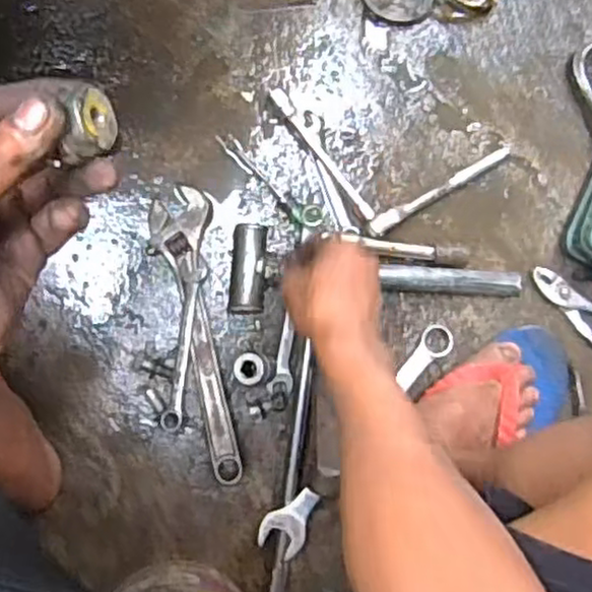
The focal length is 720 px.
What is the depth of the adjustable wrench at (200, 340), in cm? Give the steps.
Edge pixels: (183, 188), (219, 483)
True span across the view ≈ 30.3 cm
Apparent span = sqrt((219 - 183)^2 + (483 - 188)^2) = 297 px
Depth = focal length * true span / apparent span = 720 * 30.3 / 297 = 73.5 cm
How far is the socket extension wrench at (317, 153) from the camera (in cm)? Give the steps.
Edge pixels: (271, 89), (371, 221)
True span across the view ≈ 17.8 cm
Apparent span = sqrt((371 - 271)^2 + (221 - 89)^2) = 166 px
Depth = focal length * true span / apparent span = 720 * 17.8 / 166 = 77.2 cm
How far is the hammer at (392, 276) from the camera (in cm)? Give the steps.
Edge pixels: (229, 280), (521, 280)
True span across the view ≈ 30.9 cm
Apparent span = 521 - 229 = 292 px
Depth = focal length * true span / apparent span = 720 * 30.9 / 292 = 76.2 cm
